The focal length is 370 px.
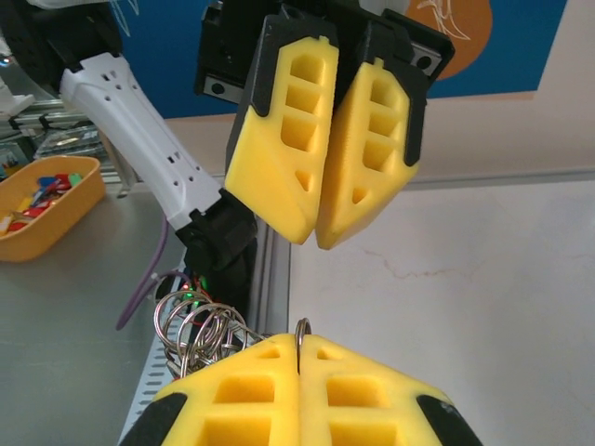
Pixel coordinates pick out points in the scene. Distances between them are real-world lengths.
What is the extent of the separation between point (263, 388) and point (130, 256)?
578mm

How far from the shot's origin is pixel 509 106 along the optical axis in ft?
2.189

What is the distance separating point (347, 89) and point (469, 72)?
1.986 ft

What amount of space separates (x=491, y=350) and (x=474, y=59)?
47.3cm

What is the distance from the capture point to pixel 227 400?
69 mm

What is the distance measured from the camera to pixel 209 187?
16.52 inches

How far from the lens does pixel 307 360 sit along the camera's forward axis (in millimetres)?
76

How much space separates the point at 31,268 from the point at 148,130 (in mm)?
378

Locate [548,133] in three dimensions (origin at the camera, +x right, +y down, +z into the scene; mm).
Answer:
(490, -174, 702)

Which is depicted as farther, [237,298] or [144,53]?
[144,53]

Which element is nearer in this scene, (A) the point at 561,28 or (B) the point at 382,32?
(B) the point at 382,32

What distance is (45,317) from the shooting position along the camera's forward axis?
1.663ft

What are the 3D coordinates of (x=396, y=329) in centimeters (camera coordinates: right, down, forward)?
(12.4, 13.1, 44.9)

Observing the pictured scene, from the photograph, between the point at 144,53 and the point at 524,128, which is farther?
the point at 524,128

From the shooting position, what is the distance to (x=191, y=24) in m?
0.570

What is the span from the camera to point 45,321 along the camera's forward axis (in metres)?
0.501

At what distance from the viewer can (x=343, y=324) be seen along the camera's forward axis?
46.0 centimetres
